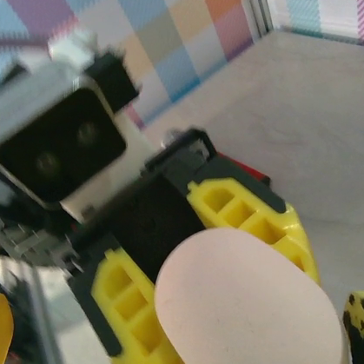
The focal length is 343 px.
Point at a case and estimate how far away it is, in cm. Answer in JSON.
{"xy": [248, 316], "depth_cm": 8.8}
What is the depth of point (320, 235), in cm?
41.6
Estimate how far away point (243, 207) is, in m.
0.13
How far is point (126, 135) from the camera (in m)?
0.16
